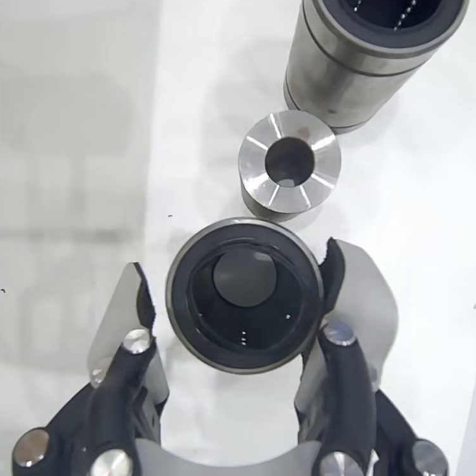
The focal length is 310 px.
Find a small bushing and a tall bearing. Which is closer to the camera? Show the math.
Small bushing: at (288, 164), depth: about 11.5 cm
Tall bearing: at (369, 41), depth: about 8.6 cm
Comparison: 8.6 < 11.5
Closer to the camera: tall bearing
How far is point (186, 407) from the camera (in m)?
0.172
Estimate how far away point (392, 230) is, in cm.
15.7
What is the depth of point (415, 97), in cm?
15.0
